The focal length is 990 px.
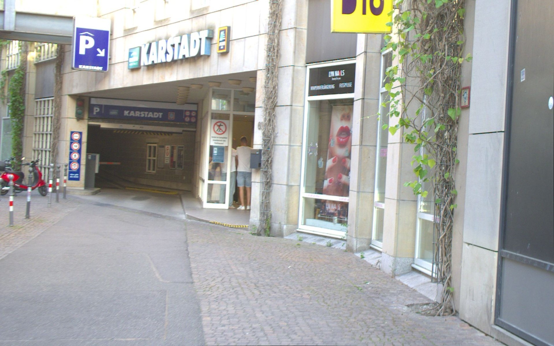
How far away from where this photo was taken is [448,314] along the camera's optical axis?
31.9ft

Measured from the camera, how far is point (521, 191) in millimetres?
7990

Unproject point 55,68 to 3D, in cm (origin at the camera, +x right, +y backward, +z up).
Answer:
(-797, -3589, 364)

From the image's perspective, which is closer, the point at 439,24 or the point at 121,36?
the point at 439,24

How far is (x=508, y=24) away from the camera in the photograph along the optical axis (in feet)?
27.6

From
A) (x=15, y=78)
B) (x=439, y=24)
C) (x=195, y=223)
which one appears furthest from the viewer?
(x=15, y=78)

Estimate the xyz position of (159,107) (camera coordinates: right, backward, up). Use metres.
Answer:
(-3.85, -32.87, 2.06)

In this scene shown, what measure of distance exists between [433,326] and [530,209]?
5.55 ft

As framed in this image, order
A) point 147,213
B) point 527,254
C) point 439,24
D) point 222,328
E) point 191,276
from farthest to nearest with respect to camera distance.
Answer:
point 147,213
point 191,276
point 439,24
point 222,328
point 527,254

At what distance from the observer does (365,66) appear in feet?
53.3

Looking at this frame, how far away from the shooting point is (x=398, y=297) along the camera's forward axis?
430 inches

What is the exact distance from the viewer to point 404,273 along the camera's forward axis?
12.9 metres

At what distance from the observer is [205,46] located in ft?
73.2

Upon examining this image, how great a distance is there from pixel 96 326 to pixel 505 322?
348 cm

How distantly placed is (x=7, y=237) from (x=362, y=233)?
6.19 metres

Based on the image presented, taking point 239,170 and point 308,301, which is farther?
point 239,170

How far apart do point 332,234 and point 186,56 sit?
7424 mm

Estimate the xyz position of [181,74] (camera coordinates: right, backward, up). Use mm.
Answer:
(-2271, -23949, 2297)

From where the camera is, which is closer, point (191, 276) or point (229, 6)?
point (191, 276)

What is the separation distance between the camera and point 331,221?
18.1m

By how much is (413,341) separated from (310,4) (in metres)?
11.3

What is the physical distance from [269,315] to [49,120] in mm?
28500

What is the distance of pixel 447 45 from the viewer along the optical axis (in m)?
9.88
